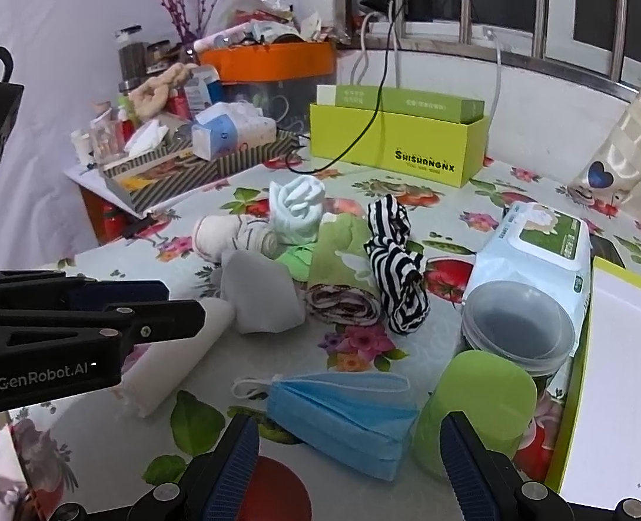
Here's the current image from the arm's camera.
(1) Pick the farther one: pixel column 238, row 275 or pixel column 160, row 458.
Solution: Pixel column 238, row 275
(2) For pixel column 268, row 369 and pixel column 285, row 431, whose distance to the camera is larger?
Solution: Pixel column 268, row 369
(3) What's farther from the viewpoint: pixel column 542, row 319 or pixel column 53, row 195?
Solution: Pixel column 53, row 195
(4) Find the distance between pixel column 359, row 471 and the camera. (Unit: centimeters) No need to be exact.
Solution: 17cm
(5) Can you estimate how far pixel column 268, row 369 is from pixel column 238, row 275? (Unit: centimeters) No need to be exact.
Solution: 7cm
